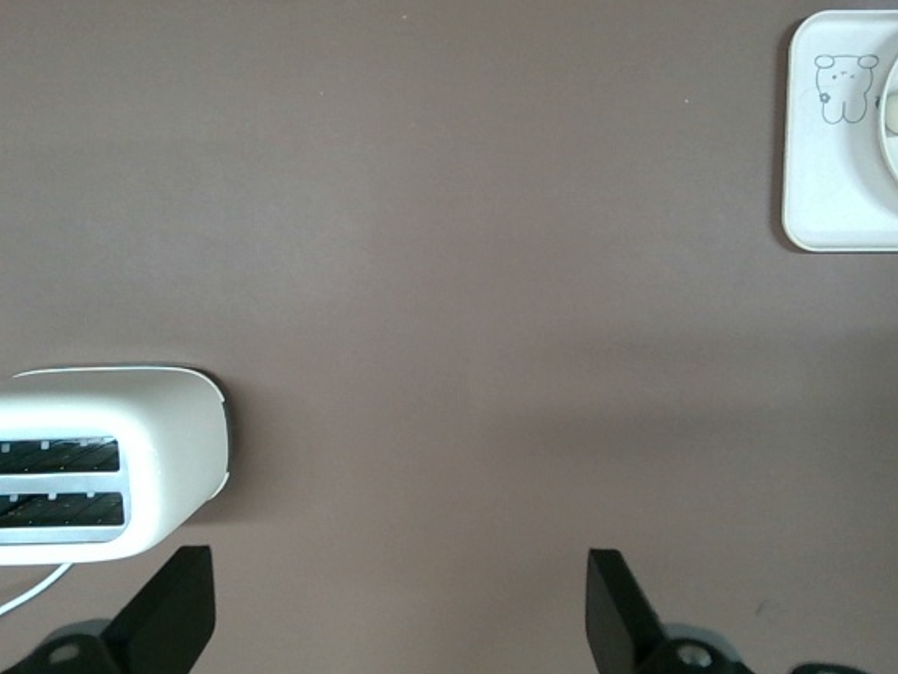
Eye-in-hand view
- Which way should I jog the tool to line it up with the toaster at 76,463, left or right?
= left
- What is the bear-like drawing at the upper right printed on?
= Tray
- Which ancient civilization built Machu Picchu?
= The Inca civilization built Machu Picchu.
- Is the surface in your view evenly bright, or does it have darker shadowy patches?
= It has darker shadowy patches
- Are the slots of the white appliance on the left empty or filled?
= The slots look empty.
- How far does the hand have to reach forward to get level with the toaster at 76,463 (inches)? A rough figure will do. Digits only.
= 13
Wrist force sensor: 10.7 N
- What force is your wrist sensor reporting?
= 10.7 N
